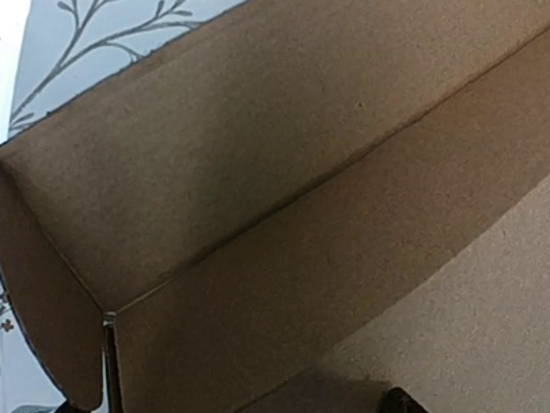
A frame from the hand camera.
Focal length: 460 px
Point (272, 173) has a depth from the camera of 13.0 cm.
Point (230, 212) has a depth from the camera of 12.8 cm.
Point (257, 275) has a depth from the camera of 11.4 cm.
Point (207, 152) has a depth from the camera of 12.3 cm.
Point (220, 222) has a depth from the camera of 12.8 cm.
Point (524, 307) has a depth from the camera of 10.3 cm.
